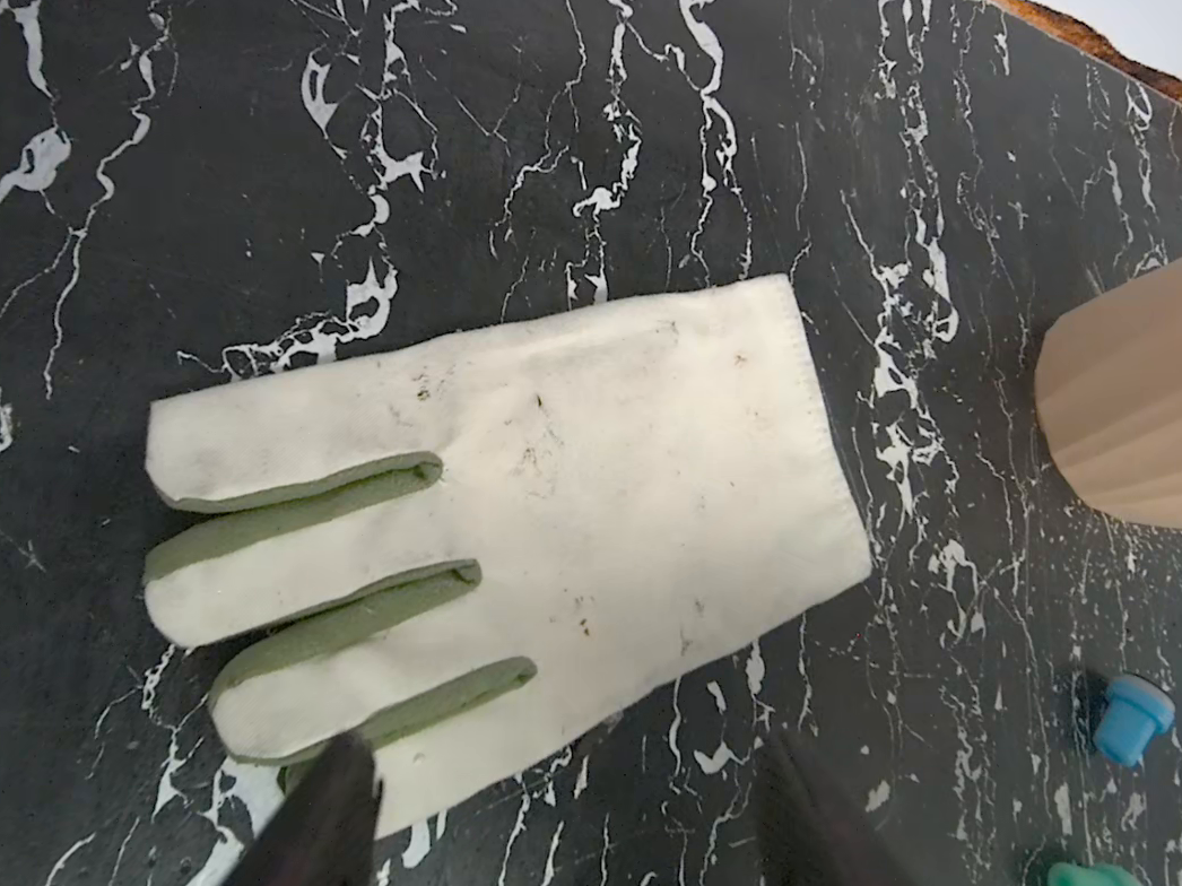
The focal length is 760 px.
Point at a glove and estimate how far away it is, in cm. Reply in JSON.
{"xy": [533, 513], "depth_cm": 26.3}
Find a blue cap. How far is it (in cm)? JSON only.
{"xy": [1144, 711], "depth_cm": 35.4}
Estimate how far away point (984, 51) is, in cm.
45.3
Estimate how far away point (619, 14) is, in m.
0.341
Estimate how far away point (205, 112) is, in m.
0.256
